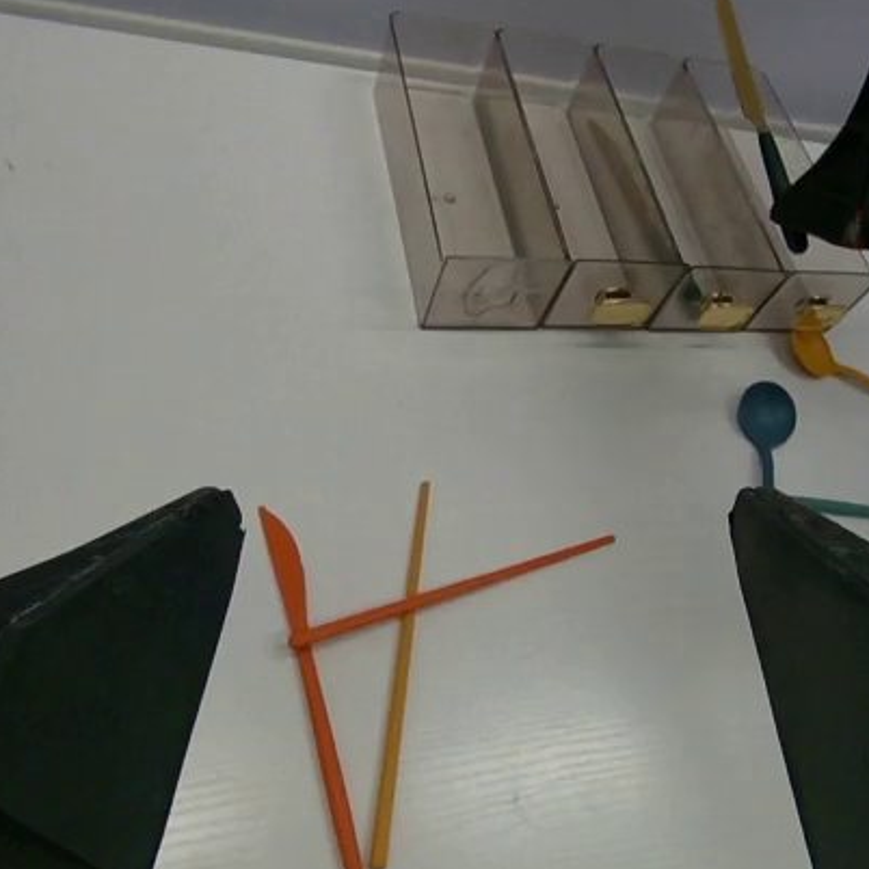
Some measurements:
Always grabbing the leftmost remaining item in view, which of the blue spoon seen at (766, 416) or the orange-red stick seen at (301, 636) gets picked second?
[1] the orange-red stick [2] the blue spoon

2

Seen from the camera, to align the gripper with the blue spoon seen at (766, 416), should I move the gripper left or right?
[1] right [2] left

1

